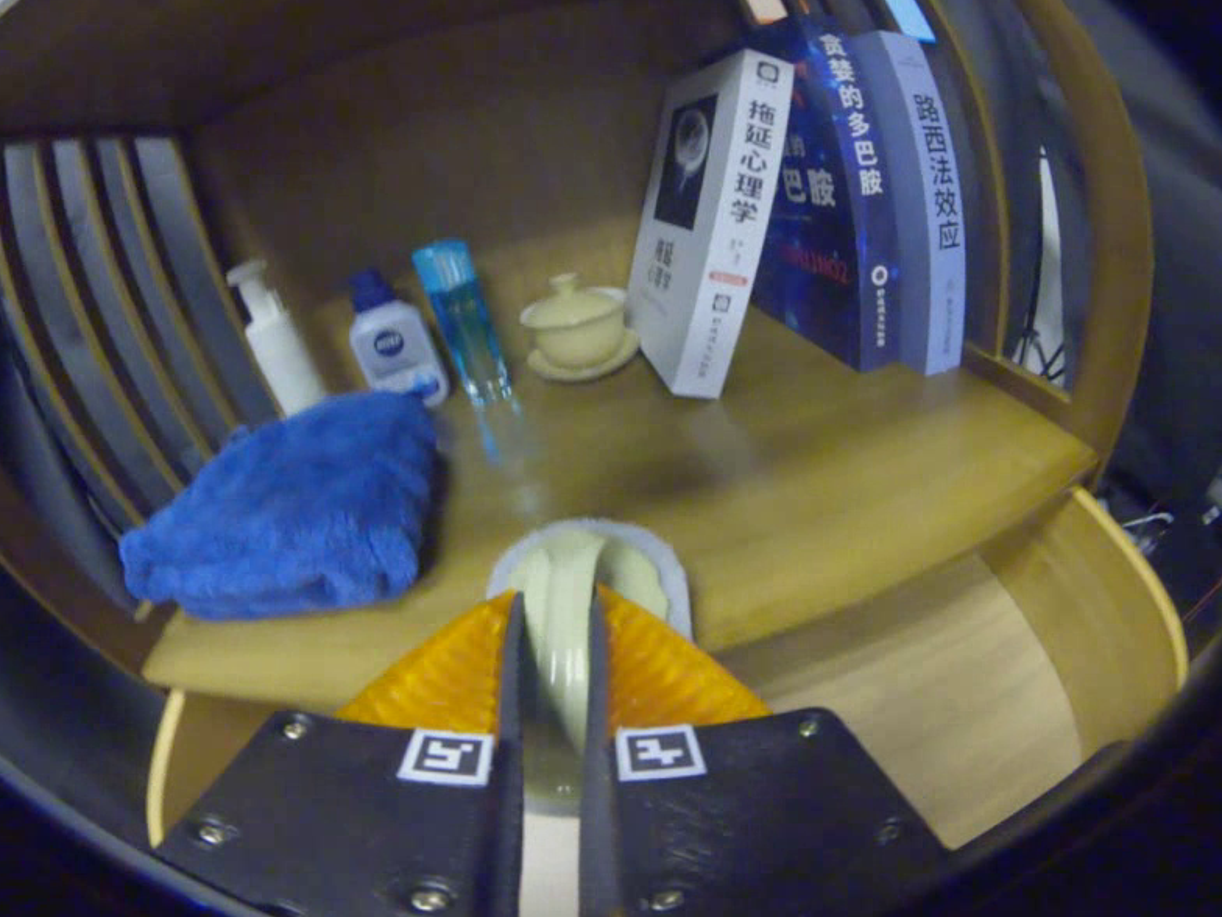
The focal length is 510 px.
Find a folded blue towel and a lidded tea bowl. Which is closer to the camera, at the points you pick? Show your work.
Folded blue towel: pixel (292, 527), depth ≈ 19.3 cm
Lidded tea bowl: pixel (577, 328), depth ≈ 34.7 cm
Depths: 19.3 < 34.7
Closer to the camera: folded blue towel
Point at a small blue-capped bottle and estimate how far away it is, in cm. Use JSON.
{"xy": [393, 343], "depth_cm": 37.5}
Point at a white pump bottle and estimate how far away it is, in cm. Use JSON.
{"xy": [278, 340], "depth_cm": 36.1}
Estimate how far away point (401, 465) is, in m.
0.246
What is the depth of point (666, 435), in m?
0.296
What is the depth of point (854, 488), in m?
0.213
